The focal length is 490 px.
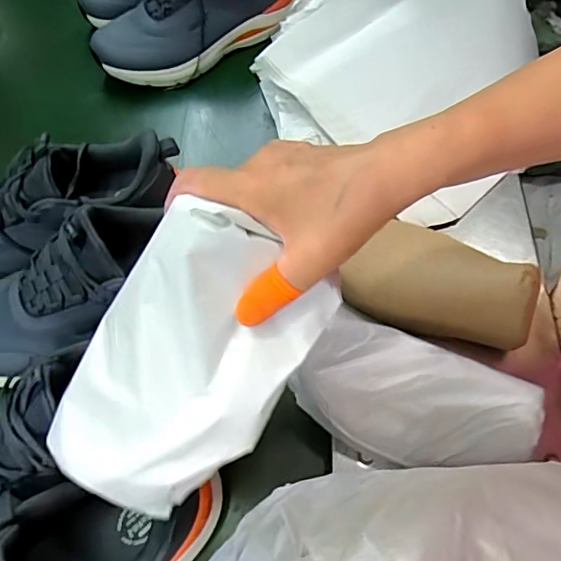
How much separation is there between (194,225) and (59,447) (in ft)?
0.61

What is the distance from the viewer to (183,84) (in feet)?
2.38

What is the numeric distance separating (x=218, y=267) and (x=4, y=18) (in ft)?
3.62

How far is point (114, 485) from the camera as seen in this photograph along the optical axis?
1.028 ft

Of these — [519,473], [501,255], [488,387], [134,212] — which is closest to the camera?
[519,473]

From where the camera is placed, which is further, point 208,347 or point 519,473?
point 519,473

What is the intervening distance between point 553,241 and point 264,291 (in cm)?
100.0

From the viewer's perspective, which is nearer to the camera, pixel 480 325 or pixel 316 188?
pixel 316 188

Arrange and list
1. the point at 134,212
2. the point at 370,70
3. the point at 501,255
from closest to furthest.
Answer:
the point at 134,212 < the point at 501,255 < the point at 370,70

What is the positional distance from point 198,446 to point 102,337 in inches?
3.67

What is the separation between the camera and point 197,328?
0.28m

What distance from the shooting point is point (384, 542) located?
0.28 m

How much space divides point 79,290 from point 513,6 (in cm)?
74.4

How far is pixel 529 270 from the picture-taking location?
415 mm

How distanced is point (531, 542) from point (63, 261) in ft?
1.43

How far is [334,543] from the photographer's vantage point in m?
0.30

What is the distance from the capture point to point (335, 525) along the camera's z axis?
1.041ft

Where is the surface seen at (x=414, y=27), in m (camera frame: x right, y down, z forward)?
(0.194, -0.367, 0.676)

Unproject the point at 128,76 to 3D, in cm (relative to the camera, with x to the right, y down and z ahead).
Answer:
(-22.0, -29.6, 69.6)

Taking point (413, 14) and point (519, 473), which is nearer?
point (519, 473)

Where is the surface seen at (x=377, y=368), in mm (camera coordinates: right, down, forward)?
(87, 78, 437)

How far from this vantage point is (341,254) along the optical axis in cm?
26.2

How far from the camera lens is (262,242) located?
264mm
